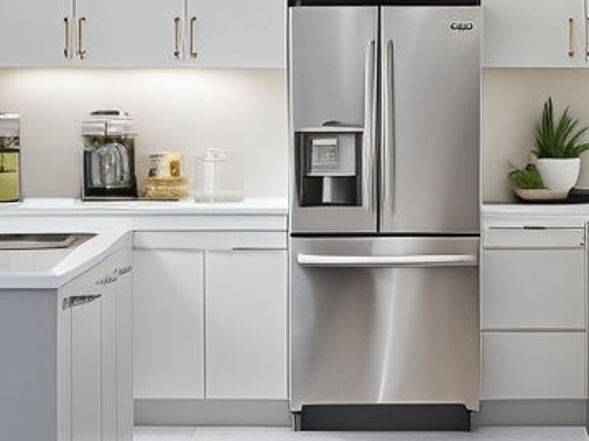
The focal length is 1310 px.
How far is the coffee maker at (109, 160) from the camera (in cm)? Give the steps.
Endpoints: (109, 110), (109, 200)
Real size: about 37.0 cm
Size in the image = 200 - 110 = 90 px
Depth = focal length * real size / size in the image = 1310 * 37.0 / 90 = 538.6 cm
